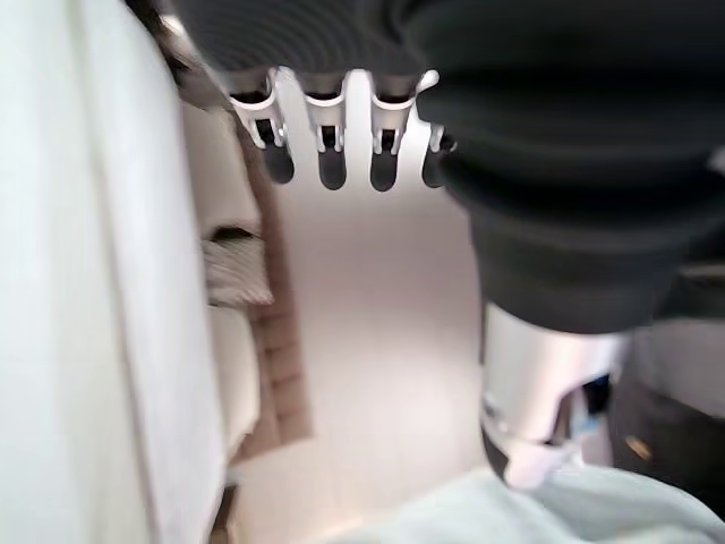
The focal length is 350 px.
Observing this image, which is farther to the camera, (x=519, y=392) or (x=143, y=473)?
(x=143, y=473)

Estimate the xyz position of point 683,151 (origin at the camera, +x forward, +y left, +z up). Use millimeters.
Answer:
(99, -88, 40)

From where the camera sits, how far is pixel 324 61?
0.276 ft

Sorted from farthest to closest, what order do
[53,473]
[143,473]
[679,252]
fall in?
[143,473]
[53,473]
[679,252]

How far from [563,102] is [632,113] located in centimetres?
1.8

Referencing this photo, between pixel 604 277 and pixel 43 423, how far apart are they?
2.401 ft

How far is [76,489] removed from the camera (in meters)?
0.577

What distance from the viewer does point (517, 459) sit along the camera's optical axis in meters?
0.230

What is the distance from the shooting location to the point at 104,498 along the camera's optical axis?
2.129 ft

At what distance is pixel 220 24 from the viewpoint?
7.8cm

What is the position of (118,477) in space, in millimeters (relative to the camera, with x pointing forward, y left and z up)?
(701, 503, -370)

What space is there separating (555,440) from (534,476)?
3.7 cm

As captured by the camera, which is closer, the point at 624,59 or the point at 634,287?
the point at 624,59

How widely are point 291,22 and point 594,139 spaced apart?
8.5 cm

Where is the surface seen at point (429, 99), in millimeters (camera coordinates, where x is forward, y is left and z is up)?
(117, -20, 64)

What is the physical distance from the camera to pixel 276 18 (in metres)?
0.075

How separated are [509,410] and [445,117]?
0.576 ft

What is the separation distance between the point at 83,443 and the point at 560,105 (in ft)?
2.681

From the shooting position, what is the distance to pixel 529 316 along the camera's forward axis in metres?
0.174

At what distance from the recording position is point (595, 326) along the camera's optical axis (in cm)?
16.4

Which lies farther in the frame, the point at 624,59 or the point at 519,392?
the point at 519,392

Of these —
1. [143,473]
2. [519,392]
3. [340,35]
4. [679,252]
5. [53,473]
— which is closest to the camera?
[340,35]

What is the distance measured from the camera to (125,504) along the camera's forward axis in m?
0.711
